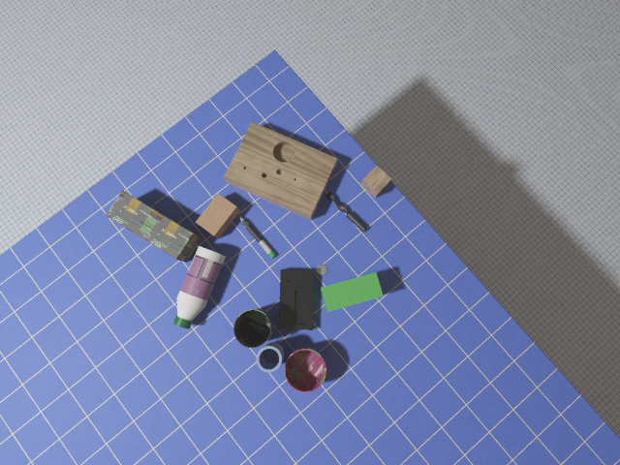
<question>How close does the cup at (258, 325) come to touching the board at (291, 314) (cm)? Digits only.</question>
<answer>0.9</answer>
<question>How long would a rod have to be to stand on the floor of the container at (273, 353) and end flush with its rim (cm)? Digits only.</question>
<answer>6.3</answer>
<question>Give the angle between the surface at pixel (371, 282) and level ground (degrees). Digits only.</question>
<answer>0</answer>
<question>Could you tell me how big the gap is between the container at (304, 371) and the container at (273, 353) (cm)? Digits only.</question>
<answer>0.6</answer>
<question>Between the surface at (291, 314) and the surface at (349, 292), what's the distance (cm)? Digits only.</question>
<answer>11.1</answer>
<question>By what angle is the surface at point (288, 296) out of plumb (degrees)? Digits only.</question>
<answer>90</answer>
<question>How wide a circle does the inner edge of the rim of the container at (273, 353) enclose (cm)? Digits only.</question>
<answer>3.2</answer>
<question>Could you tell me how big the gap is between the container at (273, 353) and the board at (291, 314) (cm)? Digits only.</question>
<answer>2.4</answer>
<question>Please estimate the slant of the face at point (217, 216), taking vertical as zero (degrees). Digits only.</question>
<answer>90</answer>
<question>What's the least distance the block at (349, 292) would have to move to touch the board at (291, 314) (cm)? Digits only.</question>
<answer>1.2</answer>
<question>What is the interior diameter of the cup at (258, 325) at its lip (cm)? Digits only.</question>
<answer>5.8</answer>
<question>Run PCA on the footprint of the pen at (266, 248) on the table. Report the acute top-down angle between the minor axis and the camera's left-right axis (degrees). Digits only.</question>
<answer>40</answer>
